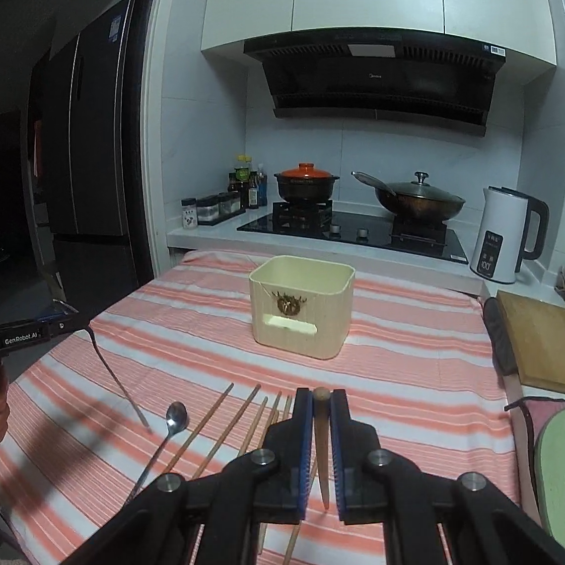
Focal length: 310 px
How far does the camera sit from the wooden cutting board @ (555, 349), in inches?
Its depth is about 16.2in.
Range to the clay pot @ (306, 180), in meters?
Estimated at 0.981m.
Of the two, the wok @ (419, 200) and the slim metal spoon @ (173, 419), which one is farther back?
The wok is the farther one.
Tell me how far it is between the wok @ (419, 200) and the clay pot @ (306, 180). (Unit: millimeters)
About 393mm, straight-line.
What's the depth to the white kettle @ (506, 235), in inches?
25.4in or so.
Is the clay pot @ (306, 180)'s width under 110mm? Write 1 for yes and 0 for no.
0
